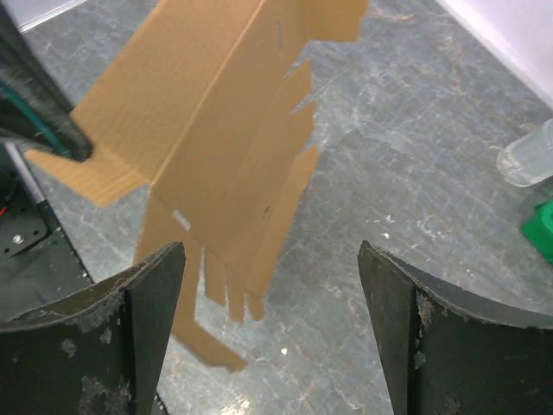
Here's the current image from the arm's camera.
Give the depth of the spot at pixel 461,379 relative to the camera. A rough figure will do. 70 mm
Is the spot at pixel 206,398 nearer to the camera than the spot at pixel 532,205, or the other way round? The spot at pixel 206,398
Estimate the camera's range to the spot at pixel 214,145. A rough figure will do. 221 mm
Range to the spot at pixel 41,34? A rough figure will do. 545 mm
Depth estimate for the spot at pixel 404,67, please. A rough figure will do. 542 mm
